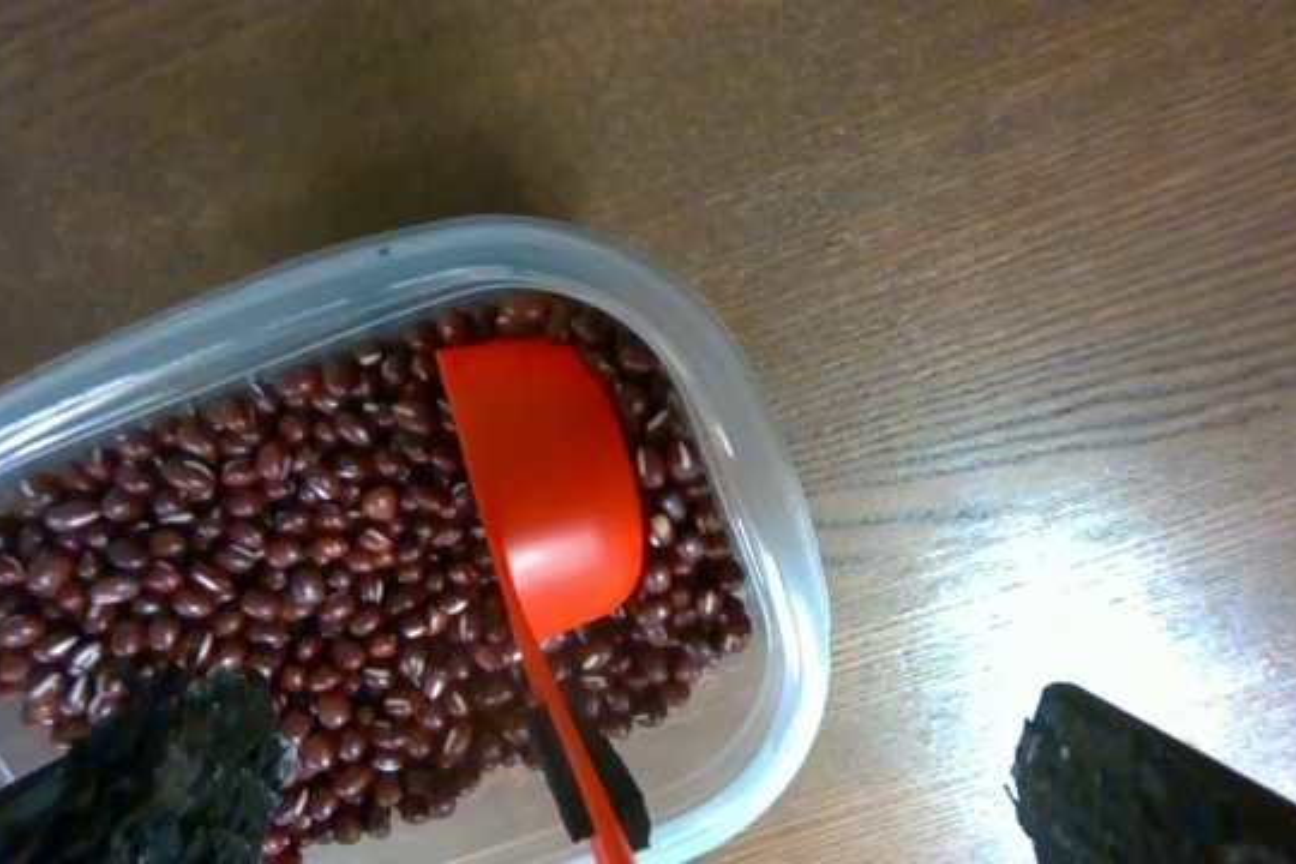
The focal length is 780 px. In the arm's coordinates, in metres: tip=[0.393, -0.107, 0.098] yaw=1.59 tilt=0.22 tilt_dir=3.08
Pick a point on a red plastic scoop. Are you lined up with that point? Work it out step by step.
Red plastic scoop: pixel (548, 457)
Spot straight below the gripper: (656, 544)
Gap right in the image ≈ -0.020 m
Gap up in the image ≈ 0.019 m
Image right, in the arm's axes = (cos(yaw), sin(yaw)) = (cos(1.59), sin(1.59)) = (-0.019, 1.000)
Image up, in the arm's axes = (-sin(yaw), cos(yaw)) = (-1.000, -0.019)
Move = gap right * image right + gap up * image up = -0.020 * (-0.019, 1.000) + 0.019 * (-1.000, -0.019) = (-0.019, -0.020) m
New position = tip + move = (0.393, -0.107) + (-0.019, -0.020) = (0.374, -0.127) m
Distance to move = sqrt((-0.019)^2 + (-0.020)^2) = 0.028 m
Lined up (within 0.02 m)? 0.028 >= 0.02, so no
